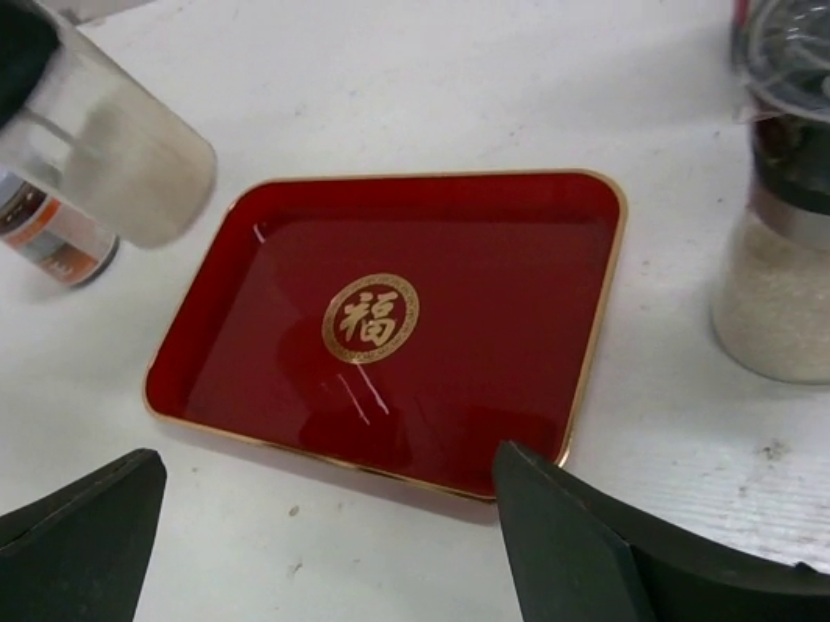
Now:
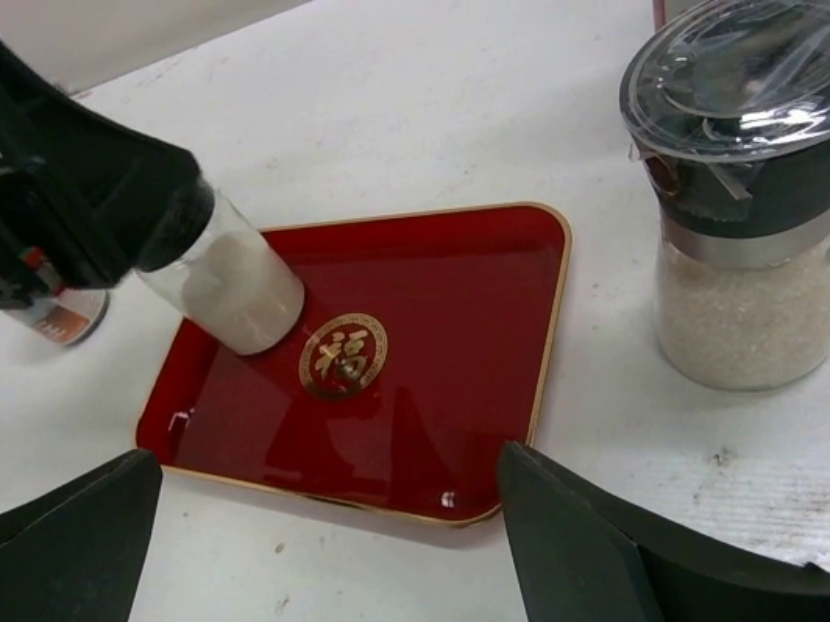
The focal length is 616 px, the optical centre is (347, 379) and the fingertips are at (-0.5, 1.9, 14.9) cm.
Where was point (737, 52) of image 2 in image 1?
out of view
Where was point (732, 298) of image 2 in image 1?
[809, 284]
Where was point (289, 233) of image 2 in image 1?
[316, 185]
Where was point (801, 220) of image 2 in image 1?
out of view
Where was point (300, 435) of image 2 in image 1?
[319, 397]
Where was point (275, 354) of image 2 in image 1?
[296, 311]
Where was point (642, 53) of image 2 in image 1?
[766, 2]
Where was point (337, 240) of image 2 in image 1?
[369, 196]
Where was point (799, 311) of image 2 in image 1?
out of view
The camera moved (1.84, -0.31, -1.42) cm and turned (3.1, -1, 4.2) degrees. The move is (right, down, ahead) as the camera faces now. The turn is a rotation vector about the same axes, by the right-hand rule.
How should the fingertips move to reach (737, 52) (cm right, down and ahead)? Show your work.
In image 1: out of view, so can't triangulate
Depth by eye ≈ 15.3 cm
Right of the camera ≈ 9.8 cm
Down from the camera ≈ -8.3 cm
Offset = (right, down, depth) − fingertips = (9.8, -8.3, 15.3) − (-0.5, 1.9, 14.9) = (10.3, -10.2, 0.4) cm
Between the fingers? no
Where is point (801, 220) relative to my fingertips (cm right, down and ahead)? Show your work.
In image 1: out of view, so can't triangulate
Depth by eye ≈ 16.3 cm
Right of the camera ≈ 12.2 cm
Down from the camera ≈ -4.3 cm
Offset = (right, down, depth) − fingertips = (12.2, -4.3, 16.3) − (-0.5, 1.9, 14.9) = (12.7, -6.2, 1.4) cm
Between the fingers? no
